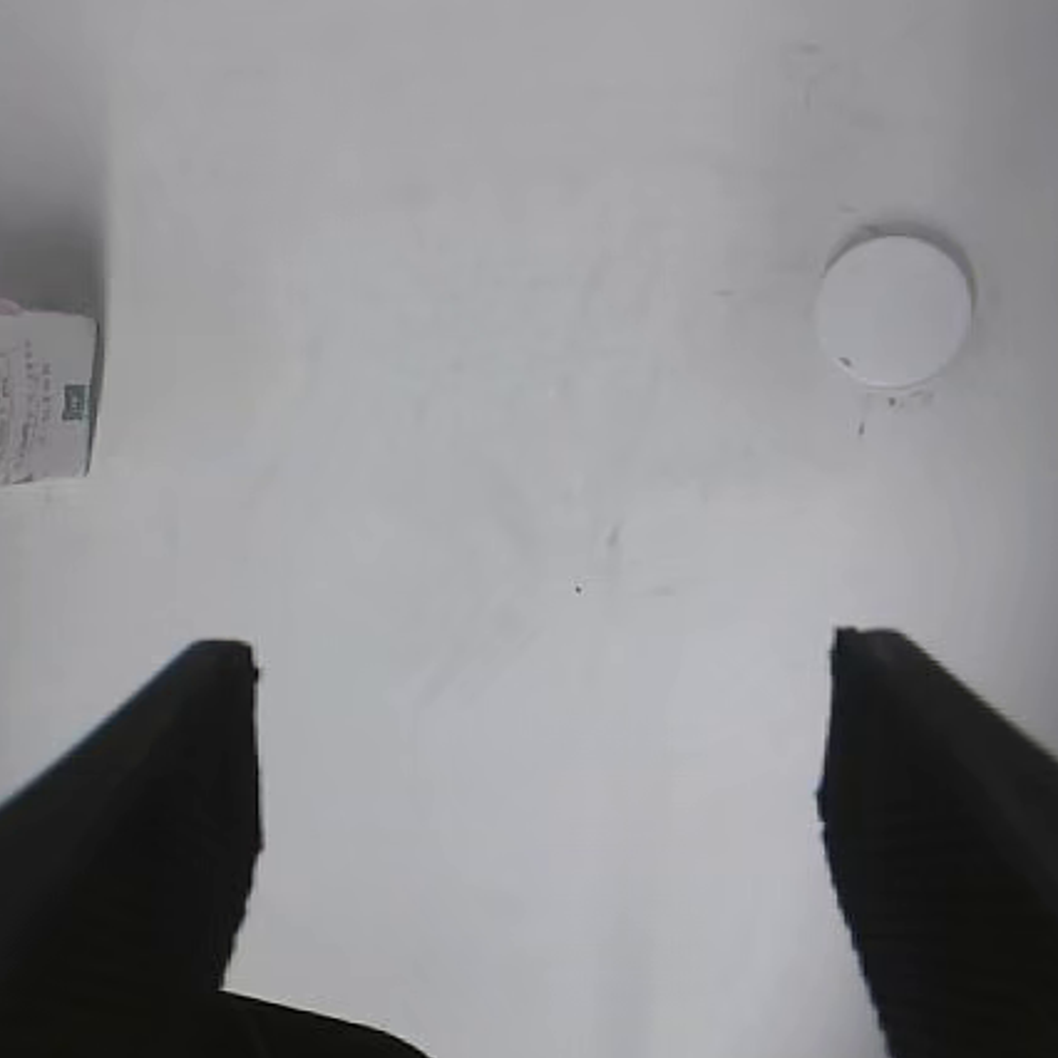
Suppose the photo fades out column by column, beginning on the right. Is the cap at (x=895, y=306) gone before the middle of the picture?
yes
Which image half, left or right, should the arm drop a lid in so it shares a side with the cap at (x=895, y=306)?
right
